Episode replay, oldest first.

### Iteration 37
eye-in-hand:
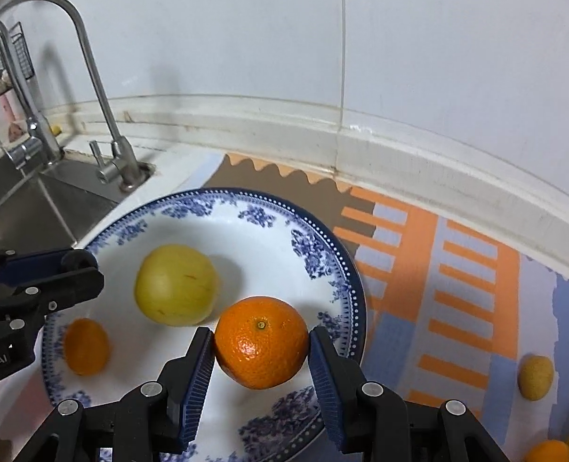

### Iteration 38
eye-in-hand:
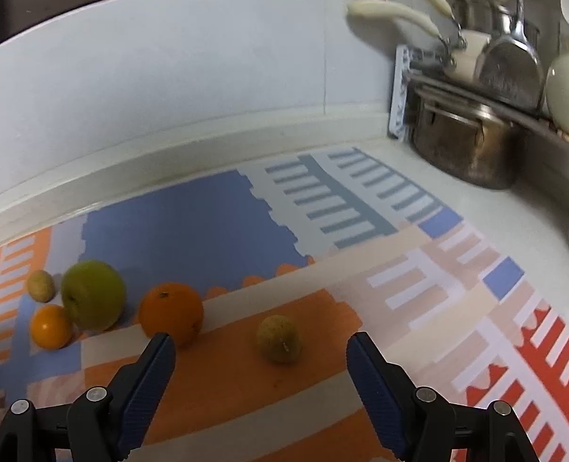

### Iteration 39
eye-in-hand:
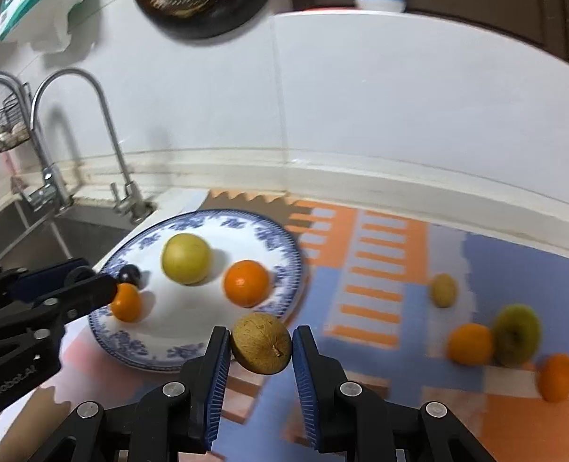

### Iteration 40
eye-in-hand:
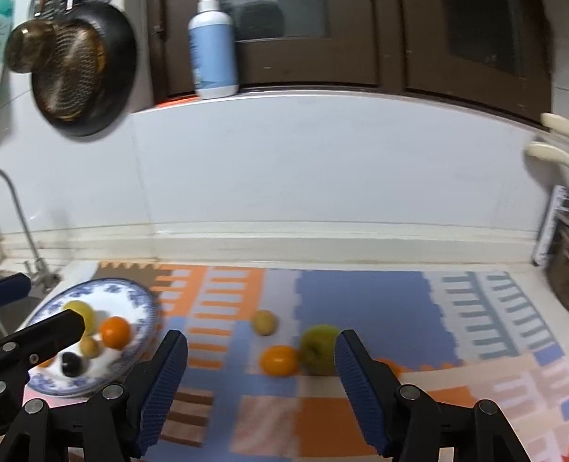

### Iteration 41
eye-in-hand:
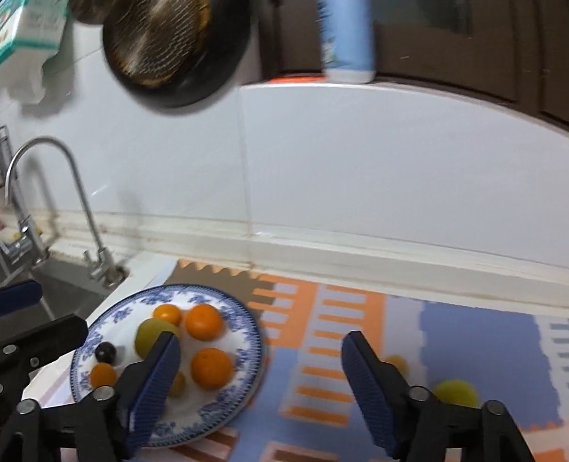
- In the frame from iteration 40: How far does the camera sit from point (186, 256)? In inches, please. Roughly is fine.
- 18 in
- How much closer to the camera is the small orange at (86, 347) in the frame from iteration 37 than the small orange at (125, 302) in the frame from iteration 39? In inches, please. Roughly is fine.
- 4 in
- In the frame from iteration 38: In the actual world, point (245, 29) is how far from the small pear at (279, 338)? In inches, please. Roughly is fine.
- 13 in
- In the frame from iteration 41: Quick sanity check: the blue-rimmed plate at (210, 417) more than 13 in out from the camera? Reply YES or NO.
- NO
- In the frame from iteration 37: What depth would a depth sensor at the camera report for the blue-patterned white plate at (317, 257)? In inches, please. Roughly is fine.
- 7 in
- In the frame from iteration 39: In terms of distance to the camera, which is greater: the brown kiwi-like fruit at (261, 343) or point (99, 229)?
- point (99, 229)
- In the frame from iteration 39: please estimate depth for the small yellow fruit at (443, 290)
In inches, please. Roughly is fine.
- 9 in
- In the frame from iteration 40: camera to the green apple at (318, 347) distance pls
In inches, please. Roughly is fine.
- 10 in
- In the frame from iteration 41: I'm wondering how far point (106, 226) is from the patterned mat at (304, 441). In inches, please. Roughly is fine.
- 19 in
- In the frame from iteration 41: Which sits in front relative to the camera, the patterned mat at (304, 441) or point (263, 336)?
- the patterned mat at (304, 441)
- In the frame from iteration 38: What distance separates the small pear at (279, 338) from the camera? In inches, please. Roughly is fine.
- 6 in
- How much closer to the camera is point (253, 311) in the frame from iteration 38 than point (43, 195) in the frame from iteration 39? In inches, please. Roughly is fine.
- 10 in
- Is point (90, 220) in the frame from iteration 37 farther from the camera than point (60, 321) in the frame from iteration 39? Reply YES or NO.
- YES
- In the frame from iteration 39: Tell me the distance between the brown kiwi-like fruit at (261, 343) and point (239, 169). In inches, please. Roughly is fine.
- 13 in
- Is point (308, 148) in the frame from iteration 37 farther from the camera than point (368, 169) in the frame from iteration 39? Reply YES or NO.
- NO
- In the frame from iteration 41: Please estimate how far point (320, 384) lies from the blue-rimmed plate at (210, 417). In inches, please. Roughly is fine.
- 4 in
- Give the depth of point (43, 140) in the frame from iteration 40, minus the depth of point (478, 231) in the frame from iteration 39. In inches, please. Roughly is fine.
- 3 in
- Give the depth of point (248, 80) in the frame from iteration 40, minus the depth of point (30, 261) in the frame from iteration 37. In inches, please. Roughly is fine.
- 11 in
